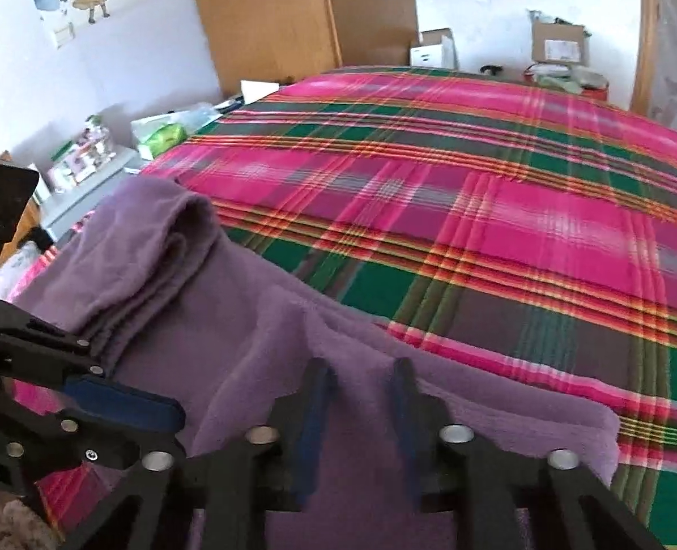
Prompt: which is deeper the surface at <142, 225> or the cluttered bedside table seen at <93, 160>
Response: The cluttered bedside table seen at <93, 160>, it's more distant.

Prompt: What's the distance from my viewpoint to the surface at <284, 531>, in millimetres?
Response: The depth is 101 mm.

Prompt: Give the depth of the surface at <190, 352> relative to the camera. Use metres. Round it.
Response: I'd say 0.18 m.

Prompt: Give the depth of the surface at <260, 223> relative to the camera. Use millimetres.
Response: I'd say 280 mm.

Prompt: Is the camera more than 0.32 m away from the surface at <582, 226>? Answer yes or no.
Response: No.

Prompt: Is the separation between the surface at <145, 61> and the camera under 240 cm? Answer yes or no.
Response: Yes.

